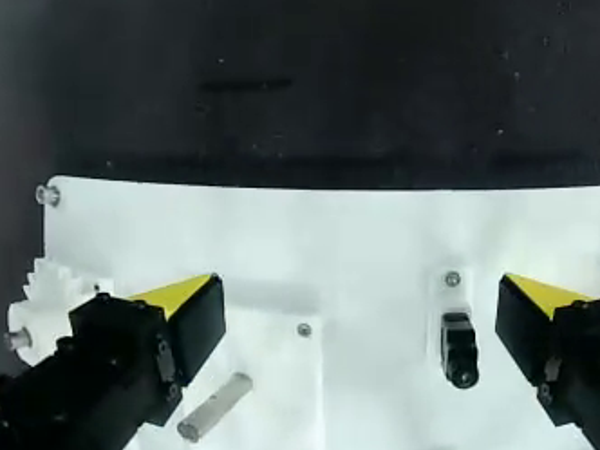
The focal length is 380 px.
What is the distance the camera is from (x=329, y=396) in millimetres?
137

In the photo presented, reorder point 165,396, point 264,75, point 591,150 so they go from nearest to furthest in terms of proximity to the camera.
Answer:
1. point 165,396
2. point 591,150
3. point 264,75

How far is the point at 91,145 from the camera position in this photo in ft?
0.572

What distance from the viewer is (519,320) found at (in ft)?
0.287

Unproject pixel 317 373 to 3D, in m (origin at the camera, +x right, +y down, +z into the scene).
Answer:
(0.004, 0.054, 0.133)

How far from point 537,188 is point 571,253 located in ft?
0.092

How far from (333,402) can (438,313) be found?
5.4 centimetres

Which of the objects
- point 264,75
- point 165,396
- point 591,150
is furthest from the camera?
point 264,75

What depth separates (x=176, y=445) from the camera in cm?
15.9

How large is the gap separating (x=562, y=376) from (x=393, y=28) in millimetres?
132

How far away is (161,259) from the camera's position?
6.04 inches

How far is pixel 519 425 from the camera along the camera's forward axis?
11.8 centimetres

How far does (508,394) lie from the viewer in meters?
0.119

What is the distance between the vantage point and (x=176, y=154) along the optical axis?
0.522ft

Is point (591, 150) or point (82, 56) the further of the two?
point (82, 56)

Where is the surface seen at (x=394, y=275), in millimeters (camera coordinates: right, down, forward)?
(32, 18, 128)

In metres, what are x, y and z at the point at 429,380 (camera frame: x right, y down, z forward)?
(0.044, 0.059, 0.127)

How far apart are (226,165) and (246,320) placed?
61 mm

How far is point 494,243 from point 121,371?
11.5 centimetres

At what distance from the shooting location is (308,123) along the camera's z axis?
14.2 centimetres

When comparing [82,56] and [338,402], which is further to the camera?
[82,56]

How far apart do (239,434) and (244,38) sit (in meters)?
0.166

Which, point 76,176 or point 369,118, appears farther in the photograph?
point 76,176
